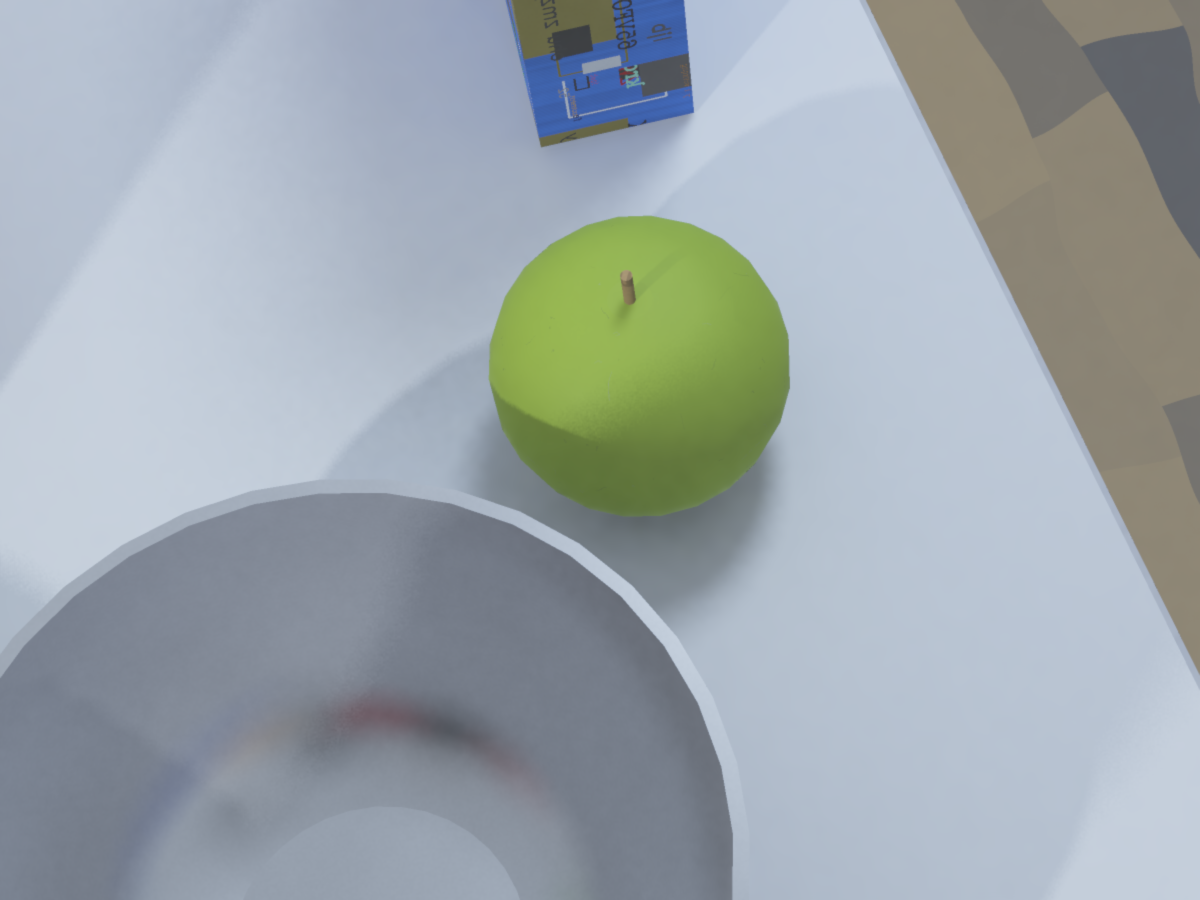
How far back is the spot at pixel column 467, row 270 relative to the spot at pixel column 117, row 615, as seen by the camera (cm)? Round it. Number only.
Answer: 9
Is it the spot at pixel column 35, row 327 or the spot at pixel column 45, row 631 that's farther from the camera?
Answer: spot at pixel column 35, row 327
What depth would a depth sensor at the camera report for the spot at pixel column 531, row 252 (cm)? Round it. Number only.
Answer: 61
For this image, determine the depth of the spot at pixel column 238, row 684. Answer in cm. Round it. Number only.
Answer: 54
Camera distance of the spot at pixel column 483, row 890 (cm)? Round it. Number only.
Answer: 54
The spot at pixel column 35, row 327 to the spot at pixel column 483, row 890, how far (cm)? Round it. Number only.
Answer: 18
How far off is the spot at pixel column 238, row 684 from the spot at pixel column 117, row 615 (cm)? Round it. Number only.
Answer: 4
